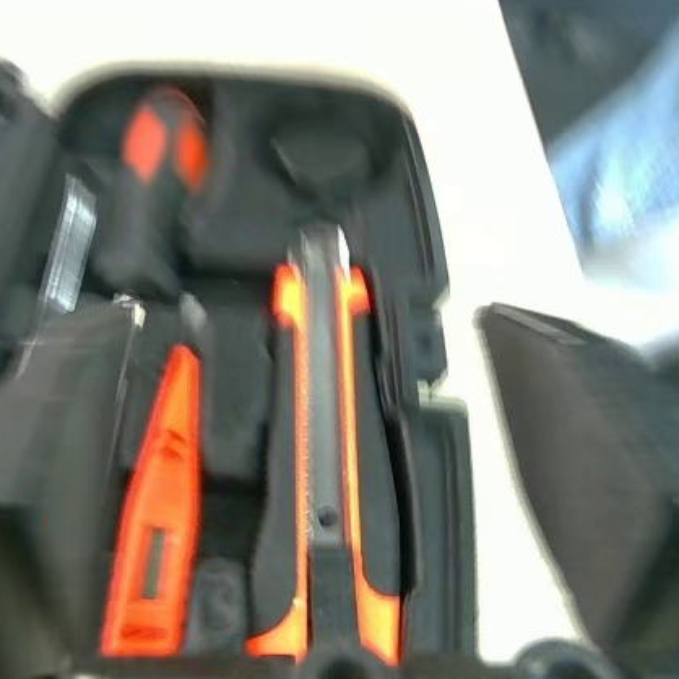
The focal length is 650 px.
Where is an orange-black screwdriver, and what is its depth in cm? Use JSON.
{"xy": [161, 174], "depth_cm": 21.9}
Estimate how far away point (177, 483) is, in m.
0.163
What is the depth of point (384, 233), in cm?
21.1
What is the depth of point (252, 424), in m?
0.175
